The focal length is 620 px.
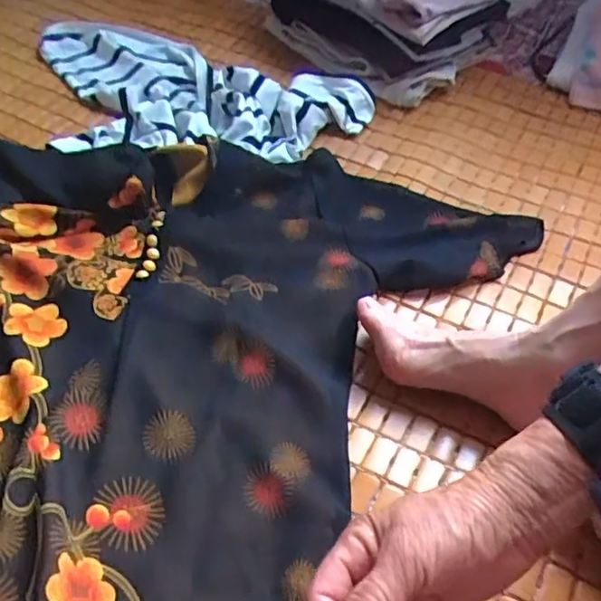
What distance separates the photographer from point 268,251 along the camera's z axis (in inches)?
23.49

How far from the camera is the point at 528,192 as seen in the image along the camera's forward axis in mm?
704

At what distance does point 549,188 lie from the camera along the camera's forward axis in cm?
71.2

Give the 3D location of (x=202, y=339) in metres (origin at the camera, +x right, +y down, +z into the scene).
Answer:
(-0.083, 0.033, 0.529)

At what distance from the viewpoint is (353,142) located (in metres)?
0.752

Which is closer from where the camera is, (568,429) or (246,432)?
(568,429)

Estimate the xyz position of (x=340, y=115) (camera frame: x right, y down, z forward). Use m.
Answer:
(0.049, -0.226, 0.762)

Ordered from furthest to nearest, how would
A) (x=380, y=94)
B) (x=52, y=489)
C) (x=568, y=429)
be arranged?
1. (x=380, y=94)
2. (x=52, y=489)
3. (x=568, y=429)

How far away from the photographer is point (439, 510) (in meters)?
0.305

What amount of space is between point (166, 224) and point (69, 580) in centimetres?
34.8

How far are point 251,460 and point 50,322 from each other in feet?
0.782

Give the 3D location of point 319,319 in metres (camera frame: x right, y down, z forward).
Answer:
(0.016, 0.016, 0.540)

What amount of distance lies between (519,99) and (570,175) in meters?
0.172

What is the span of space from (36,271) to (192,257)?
14.4 cm

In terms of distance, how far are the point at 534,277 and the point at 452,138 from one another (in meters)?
0.232

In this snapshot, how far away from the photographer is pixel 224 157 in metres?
0.668

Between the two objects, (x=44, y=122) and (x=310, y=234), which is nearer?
(x=310, y=234)

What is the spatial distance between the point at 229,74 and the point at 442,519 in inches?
23.92

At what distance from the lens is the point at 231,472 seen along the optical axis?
1.487ft

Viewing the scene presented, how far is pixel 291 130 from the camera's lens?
2.400 feet

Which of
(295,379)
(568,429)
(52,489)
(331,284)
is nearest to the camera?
(568,429)

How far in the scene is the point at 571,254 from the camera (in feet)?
2.106

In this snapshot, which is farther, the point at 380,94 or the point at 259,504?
the point at 380,94
